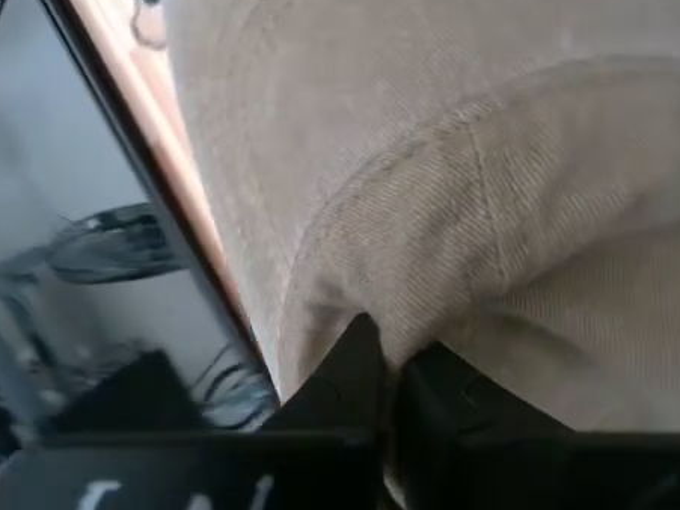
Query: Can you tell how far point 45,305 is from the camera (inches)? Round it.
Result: 103
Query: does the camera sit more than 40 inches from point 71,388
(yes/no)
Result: yes
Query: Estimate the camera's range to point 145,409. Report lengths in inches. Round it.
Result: 82
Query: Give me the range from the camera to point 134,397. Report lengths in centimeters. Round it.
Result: 207
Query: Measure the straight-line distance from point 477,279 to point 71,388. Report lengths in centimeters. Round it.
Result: 287
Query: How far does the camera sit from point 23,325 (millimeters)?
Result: 2522
